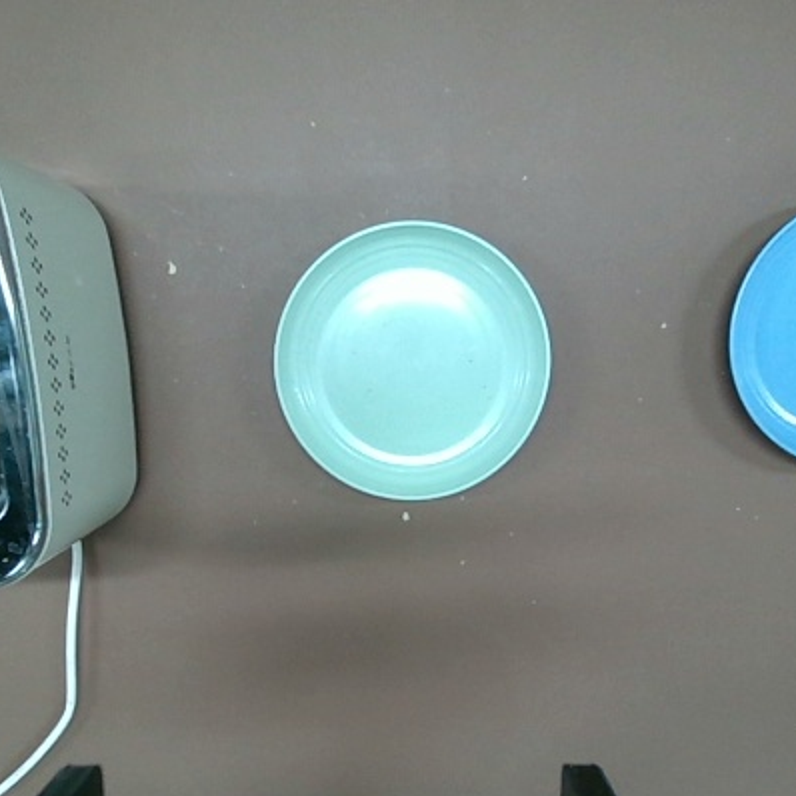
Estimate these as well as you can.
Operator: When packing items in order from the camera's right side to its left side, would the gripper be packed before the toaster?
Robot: Yes.
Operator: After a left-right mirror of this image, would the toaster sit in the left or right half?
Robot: Right.
